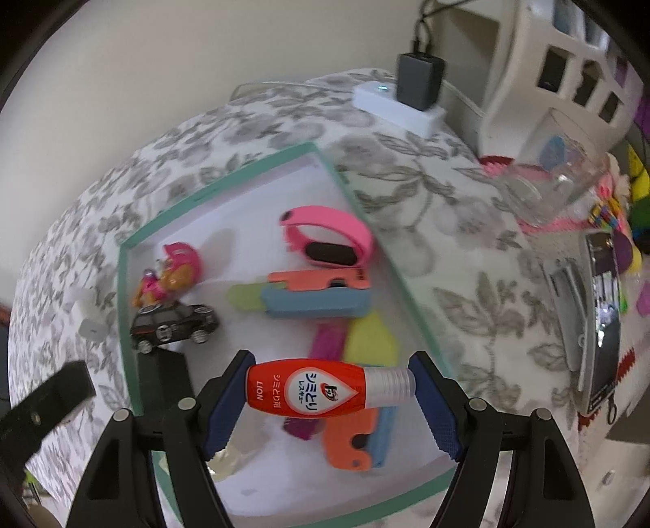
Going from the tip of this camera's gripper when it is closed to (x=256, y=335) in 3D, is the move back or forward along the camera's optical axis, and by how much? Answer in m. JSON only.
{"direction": "forward", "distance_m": 0.051}

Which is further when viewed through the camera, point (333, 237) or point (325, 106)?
point (325, 106)

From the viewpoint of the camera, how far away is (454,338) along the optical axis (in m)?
0.165

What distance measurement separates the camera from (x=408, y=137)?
0.243m

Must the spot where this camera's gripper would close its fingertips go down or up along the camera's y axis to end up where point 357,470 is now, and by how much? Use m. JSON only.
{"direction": "down", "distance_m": 0.076}

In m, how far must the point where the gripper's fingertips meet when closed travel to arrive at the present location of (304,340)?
0.050

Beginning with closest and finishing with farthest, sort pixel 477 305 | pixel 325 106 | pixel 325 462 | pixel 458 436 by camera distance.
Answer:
pixel 458 436 → pixel 325 462 → pixel 477 305 → pixel 325 106

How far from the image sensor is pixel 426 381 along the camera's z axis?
3.68 inches

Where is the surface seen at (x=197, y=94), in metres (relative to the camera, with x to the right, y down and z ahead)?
(-0.238, -0.345, 0.303)

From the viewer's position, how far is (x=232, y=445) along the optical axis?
0.497ft

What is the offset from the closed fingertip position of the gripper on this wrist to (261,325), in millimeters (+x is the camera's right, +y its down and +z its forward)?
(-52, -7, 53)

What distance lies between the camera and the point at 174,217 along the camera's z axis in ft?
0.697

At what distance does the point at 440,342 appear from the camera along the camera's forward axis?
165 mm

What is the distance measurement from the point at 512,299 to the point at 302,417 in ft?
0.607

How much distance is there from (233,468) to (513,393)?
0.225m

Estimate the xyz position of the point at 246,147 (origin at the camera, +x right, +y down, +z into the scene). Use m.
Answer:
(-0.102, -0.171, 0.262)

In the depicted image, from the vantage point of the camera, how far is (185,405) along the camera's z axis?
0.229ft

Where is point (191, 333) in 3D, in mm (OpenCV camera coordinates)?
(-96, 33, 154)

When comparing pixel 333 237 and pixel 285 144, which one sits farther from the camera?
pixel 285 144

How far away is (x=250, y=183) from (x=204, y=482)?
24.1 centimetres

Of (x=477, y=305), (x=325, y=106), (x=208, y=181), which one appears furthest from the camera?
(x=325, y=106)

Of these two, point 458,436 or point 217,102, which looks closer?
point 458,436

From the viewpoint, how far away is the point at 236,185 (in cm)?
21.8

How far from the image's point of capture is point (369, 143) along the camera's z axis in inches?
9.51

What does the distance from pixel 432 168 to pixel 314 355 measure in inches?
8.42

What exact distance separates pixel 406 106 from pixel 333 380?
0.289 metres
